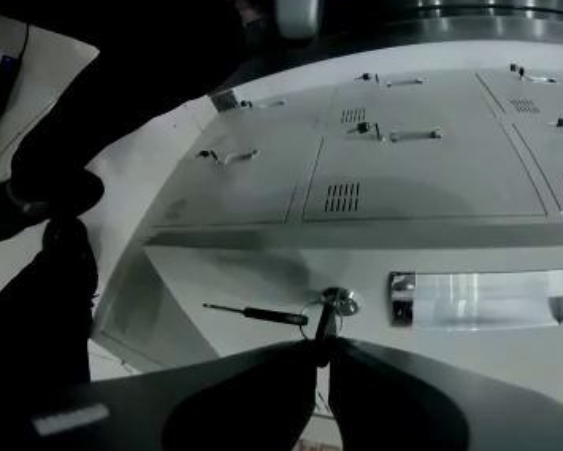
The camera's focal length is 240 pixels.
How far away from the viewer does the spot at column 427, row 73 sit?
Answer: 57.8 cm
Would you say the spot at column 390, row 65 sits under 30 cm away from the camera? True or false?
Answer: False
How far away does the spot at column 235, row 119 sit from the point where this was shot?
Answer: 80.8 cm
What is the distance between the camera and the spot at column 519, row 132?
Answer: 33.4 cm
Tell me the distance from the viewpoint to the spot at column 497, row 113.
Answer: 38.7 cm
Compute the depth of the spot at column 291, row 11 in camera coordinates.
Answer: 10.7 cm
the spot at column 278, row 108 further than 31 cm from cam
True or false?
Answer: True
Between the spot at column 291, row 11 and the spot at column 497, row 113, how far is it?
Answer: 57.9 cm
